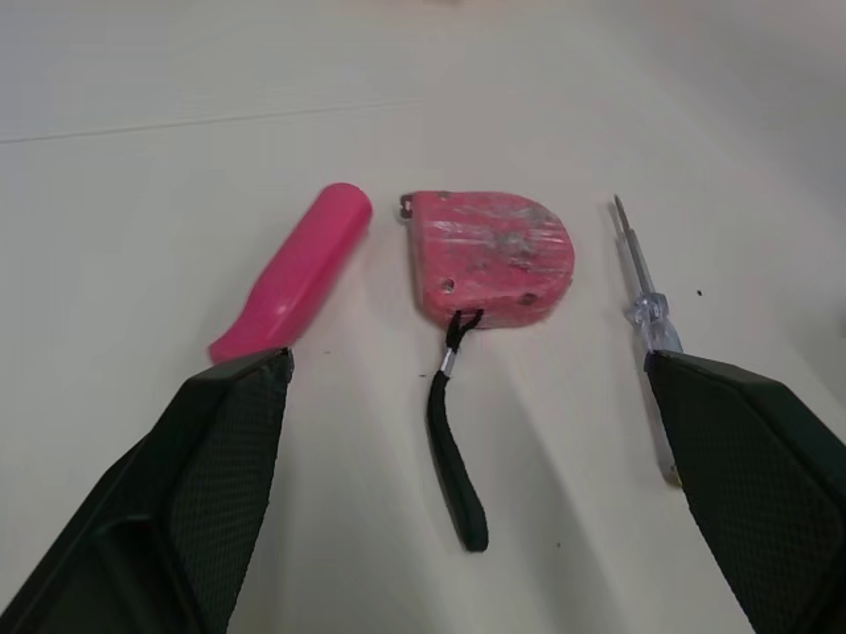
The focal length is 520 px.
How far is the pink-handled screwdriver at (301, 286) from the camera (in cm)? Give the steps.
Physical size ≈ 2.1 cm
Endpoints: (269, 263), (324, 302)
Apparent size = √((324 − 269)² + (302 − 263)²) = 67 px
Depth = focal length × physical size / apparent size = 520 × 2.1 / 67 = 16.3 cm
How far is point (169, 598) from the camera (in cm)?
6.0
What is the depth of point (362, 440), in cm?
14.4
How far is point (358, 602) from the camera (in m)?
0.117
